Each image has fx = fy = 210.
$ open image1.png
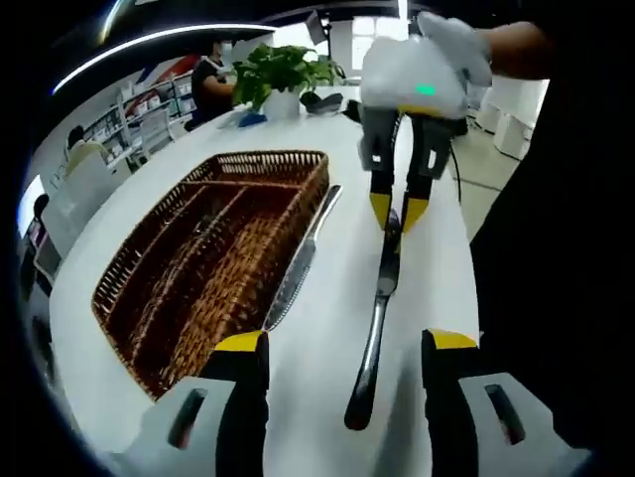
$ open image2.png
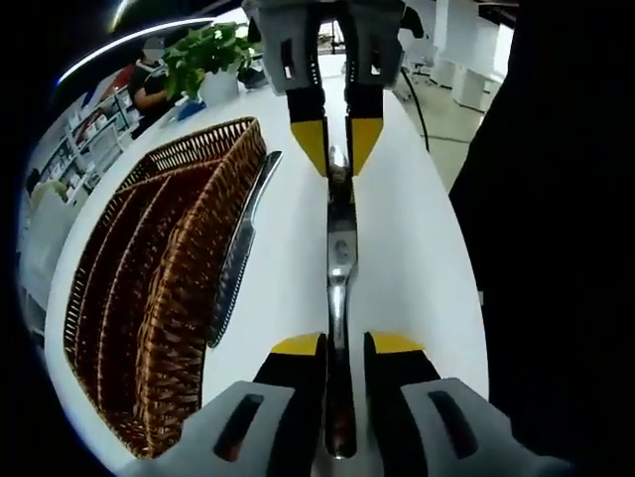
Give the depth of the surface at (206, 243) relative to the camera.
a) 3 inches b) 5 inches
b
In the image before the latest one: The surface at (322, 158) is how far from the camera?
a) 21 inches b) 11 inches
b
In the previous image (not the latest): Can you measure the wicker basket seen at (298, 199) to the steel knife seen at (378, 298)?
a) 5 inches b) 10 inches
a
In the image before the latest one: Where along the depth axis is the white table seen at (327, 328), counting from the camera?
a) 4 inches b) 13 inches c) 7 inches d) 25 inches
c
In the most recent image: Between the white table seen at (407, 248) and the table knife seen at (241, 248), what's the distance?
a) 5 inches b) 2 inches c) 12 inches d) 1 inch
a
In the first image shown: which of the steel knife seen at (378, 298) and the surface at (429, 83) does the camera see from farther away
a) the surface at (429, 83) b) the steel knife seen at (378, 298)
b
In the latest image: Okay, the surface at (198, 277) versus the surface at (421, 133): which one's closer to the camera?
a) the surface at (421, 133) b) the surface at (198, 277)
b
